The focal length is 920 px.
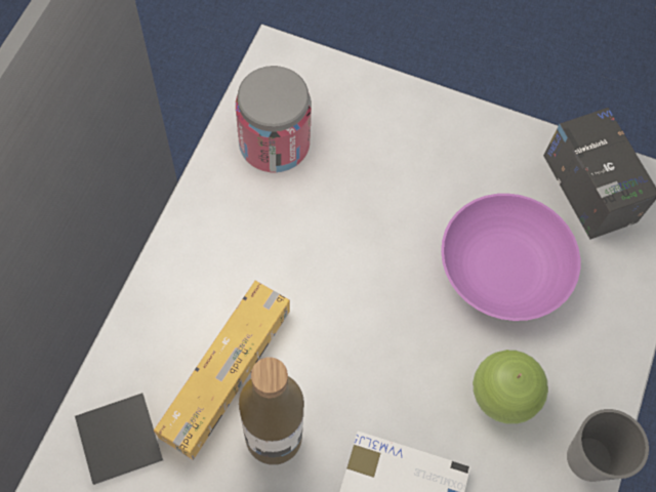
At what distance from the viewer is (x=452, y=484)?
93.1 cm

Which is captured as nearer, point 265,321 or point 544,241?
point 265,321

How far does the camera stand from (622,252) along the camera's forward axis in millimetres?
1061

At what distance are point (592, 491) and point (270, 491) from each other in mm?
330

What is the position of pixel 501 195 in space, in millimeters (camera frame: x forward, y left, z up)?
(1041, -195, 57)

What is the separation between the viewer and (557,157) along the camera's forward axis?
42.30 inches

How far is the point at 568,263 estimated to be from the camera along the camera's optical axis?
1.02m

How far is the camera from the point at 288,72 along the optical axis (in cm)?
101.7

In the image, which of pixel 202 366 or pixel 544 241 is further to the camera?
pixel 544 241

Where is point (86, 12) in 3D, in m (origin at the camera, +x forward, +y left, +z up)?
(1.129, 0.300, 0.290)

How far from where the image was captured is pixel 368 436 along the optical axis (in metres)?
0.95

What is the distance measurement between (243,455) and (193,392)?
3.38 inches

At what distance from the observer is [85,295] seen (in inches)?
58.45

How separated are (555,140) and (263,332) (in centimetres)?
40.4

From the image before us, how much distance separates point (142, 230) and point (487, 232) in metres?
0.78

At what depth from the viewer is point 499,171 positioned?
1097 mm

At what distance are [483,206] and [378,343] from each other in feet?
0.65

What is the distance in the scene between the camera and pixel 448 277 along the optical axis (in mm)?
998

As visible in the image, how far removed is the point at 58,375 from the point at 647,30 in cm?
138.7

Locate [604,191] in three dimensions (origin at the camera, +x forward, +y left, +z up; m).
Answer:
(1.008, -0.299, 0.059)
